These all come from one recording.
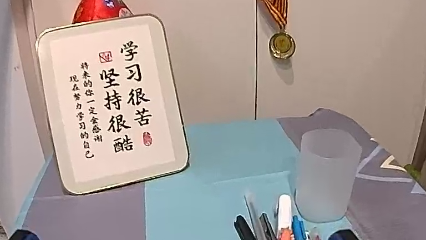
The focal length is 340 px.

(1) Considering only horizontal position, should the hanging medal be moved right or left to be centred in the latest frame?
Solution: left
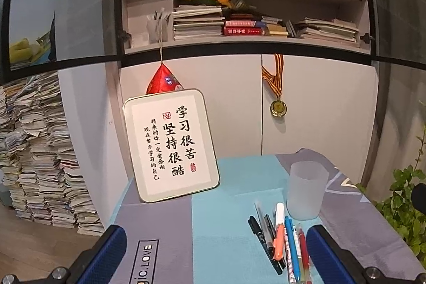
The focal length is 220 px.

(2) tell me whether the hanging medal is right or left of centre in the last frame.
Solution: right
